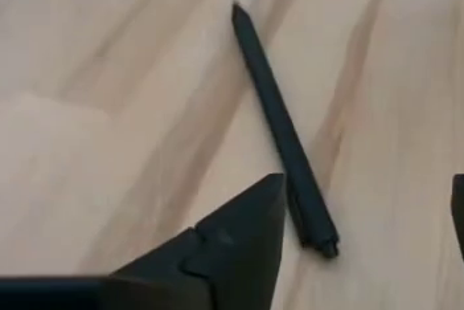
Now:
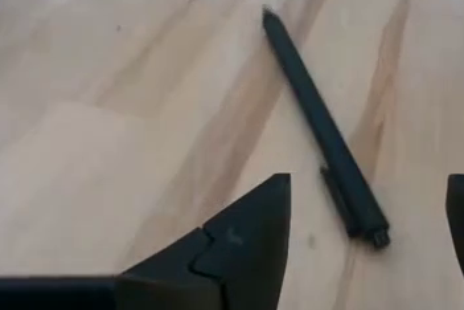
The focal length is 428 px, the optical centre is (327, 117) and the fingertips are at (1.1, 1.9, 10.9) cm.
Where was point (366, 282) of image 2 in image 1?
[316, 291]
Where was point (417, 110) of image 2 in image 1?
[375, 120]
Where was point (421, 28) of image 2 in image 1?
[387, 33]
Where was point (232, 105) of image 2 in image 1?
[197, 106]
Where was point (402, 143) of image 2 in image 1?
[358, 154]
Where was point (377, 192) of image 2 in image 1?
[330, 203]
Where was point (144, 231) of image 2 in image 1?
[107, 233]
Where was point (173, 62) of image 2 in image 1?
[139, 56]
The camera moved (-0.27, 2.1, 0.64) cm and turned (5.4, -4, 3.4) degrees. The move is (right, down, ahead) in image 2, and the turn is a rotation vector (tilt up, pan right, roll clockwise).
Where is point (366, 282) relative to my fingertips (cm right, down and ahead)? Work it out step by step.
In image 1: (316, 291)
Lens distortion: small
Corrected for the turn = (316, 291) rotated by (-5.4, 4, -3.4) degrees = (358, 340)
Parallax in y = 340 − 282 = 58 px
Pixels from centre = 340 − 117 = 223 px
Depth = (focal length × move down − pixels from centre × move ahead) / parallax = (428 × 2.1 − 223 × 0.64) / 58 = (898.8 − 142.72) / 58 = 756.08 / 58 = 13.0 cm
Right of the camera = (x − centre x) × depth / focal length = (366 − 327) × 13.0 / 428 = 1.2 cm
Down from the camera = (y − centre y) × depth / focal length = (282 − 117) × 13.0 / 428 = 5.0 cm
Offset = (right, down, depth) − fingertips = (1.2, 5.0, 13.0) − (1.1, 1.9, 10.9) = (0.1, 3.1, 2.1) cm
Between the fingers? no
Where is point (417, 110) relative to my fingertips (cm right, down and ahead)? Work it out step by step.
In image 1: (375, 120)
Lens distortion: small
Corrected for the turn = (375, 120) rotated by (-5.4, 4, -3.4) degrees = (407, 157)
Parallax in y = 157 − 110 = 47 px
Pixels from centre = 157 − 117 = 40 px
Depth = (focal length × move down − pixels from centre × move ahead) / parallax = (428 × 2.1 − 40 × 0.64) / 47 = (898.8 − 25.6) / 47 = 873.2 / 47 = 18.6 cm
Right of the camera = (x − centre x) × depth / focal length = (417 − 327) × 18.6 / 428 = 3.9 cm
Down from the camera = (y − centre y) × depth / focal length = (110 − 117) × 18.6 / 428 = -0.3 cm
Offset = (right, down, depth) − fingertips = (3.9, -0.3, 18.6) − (1.1, 1.9, 10.9) = (2.8, -2.2, 7.7) cm
Between the fingers? no
